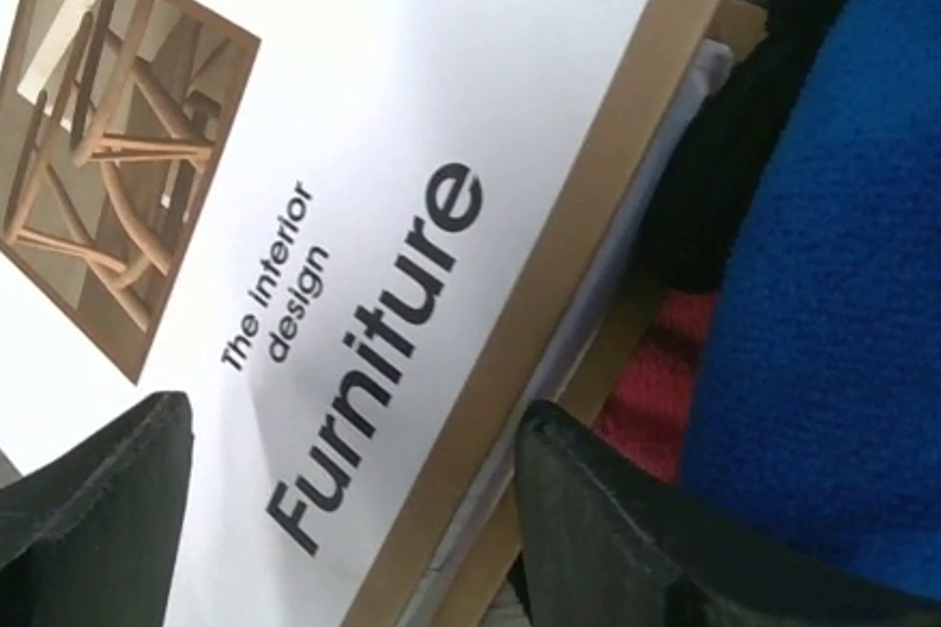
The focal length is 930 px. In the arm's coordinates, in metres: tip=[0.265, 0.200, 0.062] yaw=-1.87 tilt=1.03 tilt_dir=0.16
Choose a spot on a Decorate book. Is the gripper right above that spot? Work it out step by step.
Decorate book: pixel (280, 80)
Going straight down, the gripper lands at: (368, 415)
Gap right in the picture ≈ -0.018 m
Gap up in the picture ≈ 0.057 m
Picture right, in the arm's axes = (cos(yaw), sin(yaw)) = (cos(-1.87), sin(-1.87)) = (-0.295, -0.956)
Picture up, in the arm's axes = (-sin(yaw), cos(yaw)) = (0.956, -0.295)
Move = gap right * picture right + gap up * picture up = -0.018 * (-0.295, -0.956) + 0.057 * (0.956, -0.295) = (0.060, 0.000) m
New position = tip + move = (0.265, 0.200) + (0.060, 0.000) = (0.325, 0.200) m
Length of the move = sqrt(0.060^2 + 0.000^2) = 0.060 m
Lined up (within 0.02 m)? 0.060 >= 0.02, so no
